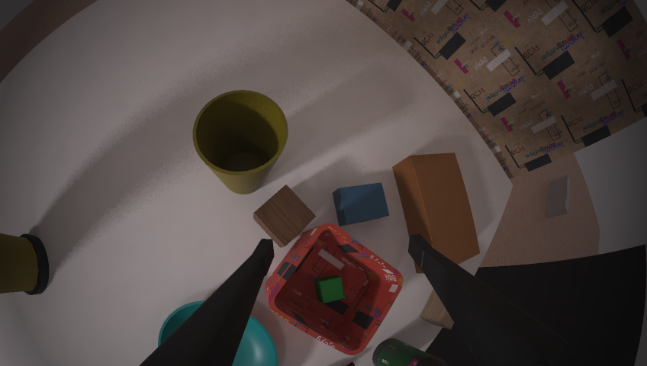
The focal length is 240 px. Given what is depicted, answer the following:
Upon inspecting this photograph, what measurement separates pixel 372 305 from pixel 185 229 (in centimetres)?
23.1

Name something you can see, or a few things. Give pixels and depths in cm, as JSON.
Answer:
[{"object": "cube", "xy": [329, 288], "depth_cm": 25.0}, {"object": "box", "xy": [437, 204], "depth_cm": 29.9}, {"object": "cup", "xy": [240, 138], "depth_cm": 26.1}, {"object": "block", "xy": [360, 203], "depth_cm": 29.3}, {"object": "bin", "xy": [359, 284], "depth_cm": 28.6}]

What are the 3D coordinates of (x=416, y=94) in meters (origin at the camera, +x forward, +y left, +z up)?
(0.421, -0.180, 0.170)

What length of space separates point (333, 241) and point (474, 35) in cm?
48.7

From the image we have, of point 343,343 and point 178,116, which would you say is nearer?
point 343,343

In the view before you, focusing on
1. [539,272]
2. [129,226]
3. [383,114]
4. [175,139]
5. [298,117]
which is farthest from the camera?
[539,272]

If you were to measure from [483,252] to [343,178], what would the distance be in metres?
0.302

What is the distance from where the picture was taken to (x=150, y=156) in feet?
0.845

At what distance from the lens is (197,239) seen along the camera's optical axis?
0.824ft

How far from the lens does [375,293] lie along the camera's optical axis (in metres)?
0.249

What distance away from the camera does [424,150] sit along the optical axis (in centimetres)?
38.3

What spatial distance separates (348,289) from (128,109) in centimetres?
39.9

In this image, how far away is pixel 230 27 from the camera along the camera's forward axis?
13.74 inches

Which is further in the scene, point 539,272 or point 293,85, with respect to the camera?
point 539,272

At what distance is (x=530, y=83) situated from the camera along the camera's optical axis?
1.082 ft

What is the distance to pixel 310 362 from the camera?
0.795 ft

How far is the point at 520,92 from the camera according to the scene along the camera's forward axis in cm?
36.0

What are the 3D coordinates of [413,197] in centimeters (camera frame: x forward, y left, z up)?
(31.1, -12.2, -2.0)
